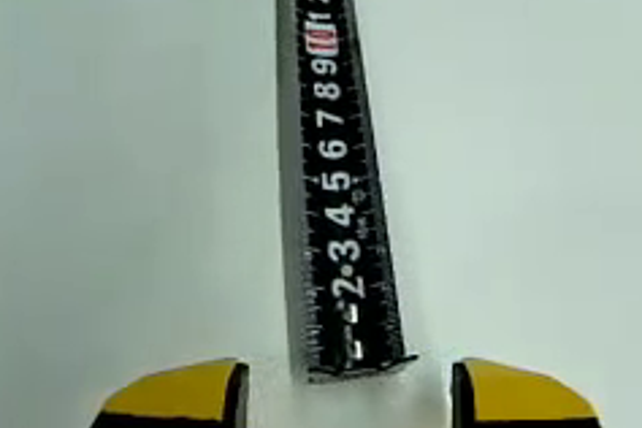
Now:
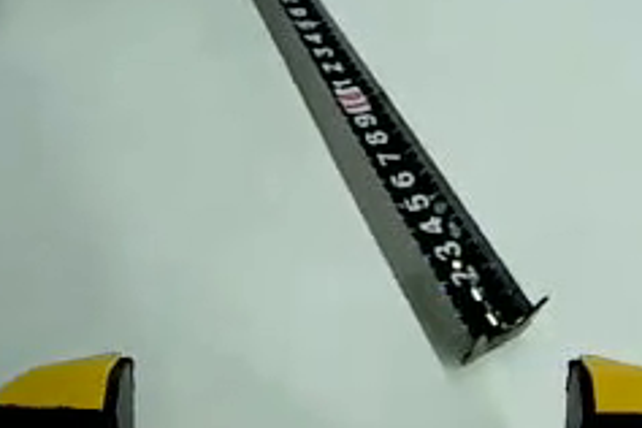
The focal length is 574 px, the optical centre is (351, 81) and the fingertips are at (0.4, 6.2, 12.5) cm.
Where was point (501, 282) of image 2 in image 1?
[384, 311]
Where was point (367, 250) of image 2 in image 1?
[266, 217]
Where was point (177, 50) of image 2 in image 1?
out of view
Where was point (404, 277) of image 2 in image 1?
[291, 262]
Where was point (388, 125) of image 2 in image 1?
[346, 80]
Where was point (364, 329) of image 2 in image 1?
[225, 303]
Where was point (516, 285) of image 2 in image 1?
[397, 323]
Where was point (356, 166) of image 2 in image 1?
[290, 118]
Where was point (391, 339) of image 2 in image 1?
[253, 329]
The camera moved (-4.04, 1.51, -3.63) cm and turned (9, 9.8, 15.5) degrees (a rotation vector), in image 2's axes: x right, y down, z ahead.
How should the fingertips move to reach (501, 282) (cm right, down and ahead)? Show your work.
In image 1: (384, 311)
Lens distortion: noticeable, but triangulation still works here
With the camera's turn undone = (384, 311) rotated by (-9, -9.8, -15.5) degrees = (363, 416)
Shift in x = 363 - 501 = -138 px
Pixels from centre = 363 - 351 = 12 px
Depth = (focal length × move right - pixels from centre × move ahead) / shift = (574 × (-4.04) - 12 × (-3.63)) / (-138) = (-2318.96 - (-43.56)) / (-138) = -2275.4 / (-138) = 16.5 cm
Right of the camera ≈ 4.6 cm
Down from the camera ≈ 6.2 cm
Offset = (right, down, depth) - fingertips = (4.6, 6.2, 16.5) - (0.4, 6.2, 12.5) = (4.2, 0.0, 4.0) cm
Would the fingertips close on that exact spot? no
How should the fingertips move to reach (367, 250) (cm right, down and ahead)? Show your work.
In image 1: (266, 217)
Lens distortion: small
With the camera's turn undone = (266, 217) rotated by (-9, -9.8, -15.5) degrees = (212, 357)
Shift in x = 212 - 367 = -155 px
Pixels from centre = 212 - 351 = -139 px
Depth = (focal length × move right - pixels from centre × move ahead) / shift = (574 × (-4.04) - (-139) × (-3.63)) / (-155) = (-2318.96 - 504.57) / (-155) = -2823.53 / (-155) = 18.2 cm
Right of the camera = (x - centre x) × depth / focal length = (367 - 351) × 18.2 / 574 = 0.5 cm
Down from the camera = (y - centre y) × depth / focal length = (250 - 81) × 18.2 / 574 = 5.4 cm
Offset = (right, down, depth) - fingertips = (0.5, 5.4, 18.2) - (0.4, 6.2, 12.5) = (0.1, -0.8, 5.7) cm
Would the fingertips close on that exact spot? no
